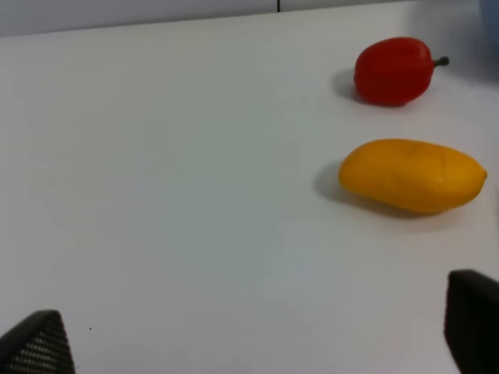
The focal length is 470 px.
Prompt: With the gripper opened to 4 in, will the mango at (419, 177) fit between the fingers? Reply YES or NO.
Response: YES

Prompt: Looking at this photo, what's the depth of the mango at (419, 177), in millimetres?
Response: 393

